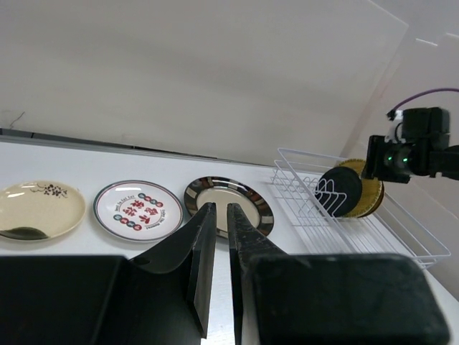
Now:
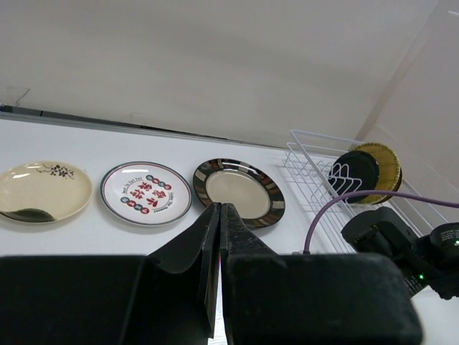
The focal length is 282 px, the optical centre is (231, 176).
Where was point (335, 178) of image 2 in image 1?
[321, 193]
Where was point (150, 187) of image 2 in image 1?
[142, 204]
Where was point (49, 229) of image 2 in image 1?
[42, 247]
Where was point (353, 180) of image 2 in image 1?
[338, 194]
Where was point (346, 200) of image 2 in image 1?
[333, 214]
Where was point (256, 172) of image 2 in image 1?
[245, 189]
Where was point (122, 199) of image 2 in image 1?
[115, 216]
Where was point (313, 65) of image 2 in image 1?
[296, 87]
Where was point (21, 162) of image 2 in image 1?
[16, 182]
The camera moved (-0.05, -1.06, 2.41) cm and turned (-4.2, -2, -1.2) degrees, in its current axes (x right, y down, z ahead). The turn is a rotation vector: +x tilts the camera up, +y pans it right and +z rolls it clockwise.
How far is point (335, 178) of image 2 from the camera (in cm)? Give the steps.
Match in image 1: (321, 193)
Lens distortion: small
Corrected for the turn = (321, 193) rotated by (4.2, 2, 1.2) degrees = (332, 174)
Parallax in y = 174 - 178 = -4 px, too small to triangulate
Depth by eye ≈ 79.0 cm
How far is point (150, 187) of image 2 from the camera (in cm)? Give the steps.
Match in image 1: (142, 204)
Lens distortion: small
Corrected for the turn = (142, 204) rotated by (4.2, 2, 1.2) degrees = (153, 181)
Parallax in y = 181 - 187 = -6 px, too small to triangulate
Depth by eye ≈ 58.2 cm
